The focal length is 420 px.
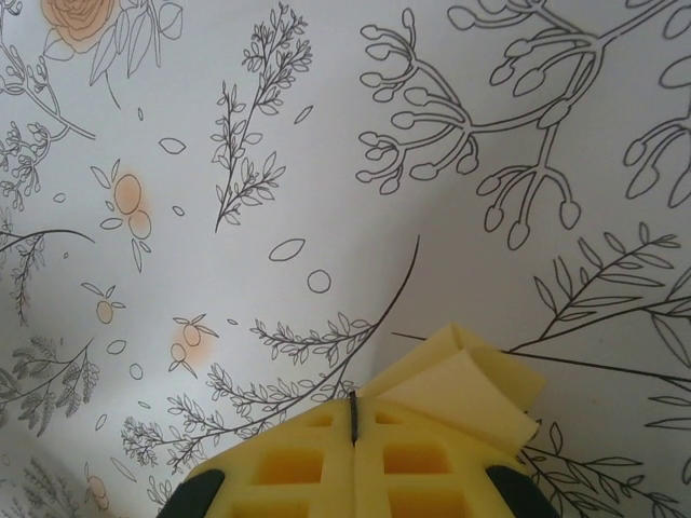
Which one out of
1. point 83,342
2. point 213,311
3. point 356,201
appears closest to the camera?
point 356,201

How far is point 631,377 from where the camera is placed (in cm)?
7.3

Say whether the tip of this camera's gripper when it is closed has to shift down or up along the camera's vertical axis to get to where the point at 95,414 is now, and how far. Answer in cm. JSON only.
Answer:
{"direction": "down", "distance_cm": 2.1}

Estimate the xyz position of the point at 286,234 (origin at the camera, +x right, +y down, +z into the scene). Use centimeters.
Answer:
(-1.5, -0.6, 10.1)

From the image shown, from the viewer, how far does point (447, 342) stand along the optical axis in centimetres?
8.4

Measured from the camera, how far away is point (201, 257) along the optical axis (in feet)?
0.378

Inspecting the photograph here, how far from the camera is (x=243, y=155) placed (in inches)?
4.07

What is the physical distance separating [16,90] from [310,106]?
119mm

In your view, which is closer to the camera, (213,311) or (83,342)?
(213,311)

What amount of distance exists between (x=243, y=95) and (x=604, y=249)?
0.275 feet

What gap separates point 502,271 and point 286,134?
56 millimetres

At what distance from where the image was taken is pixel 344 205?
93 mm

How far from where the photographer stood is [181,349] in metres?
0.125

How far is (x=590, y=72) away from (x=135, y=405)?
15.4 cm

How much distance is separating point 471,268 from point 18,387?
0.195 meters

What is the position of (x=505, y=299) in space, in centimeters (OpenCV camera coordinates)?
(3.0, 0.8, 8.1)

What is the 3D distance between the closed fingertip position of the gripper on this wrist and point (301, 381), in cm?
1.9

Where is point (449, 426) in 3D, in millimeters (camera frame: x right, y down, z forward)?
(19, 32, 81)

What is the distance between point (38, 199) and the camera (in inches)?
5.79

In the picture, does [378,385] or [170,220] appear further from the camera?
[170,220]

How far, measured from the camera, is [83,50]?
12.4 centimetres

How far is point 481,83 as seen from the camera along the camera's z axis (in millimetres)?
77

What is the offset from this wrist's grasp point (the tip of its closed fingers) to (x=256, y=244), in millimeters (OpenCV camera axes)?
(-24, -39, 13)

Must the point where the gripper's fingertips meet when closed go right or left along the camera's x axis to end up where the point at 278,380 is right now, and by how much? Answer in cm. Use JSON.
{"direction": "left", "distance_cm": 2.0}

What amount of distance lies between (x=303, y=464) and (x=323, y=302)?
3.8cm

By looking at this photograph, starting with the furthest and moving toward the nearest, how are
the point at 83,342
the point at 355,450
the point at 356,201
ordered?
the point at 83,342
the point at 356,201
the point at 355,450

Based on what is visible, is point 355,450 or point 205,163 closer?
point 355,450
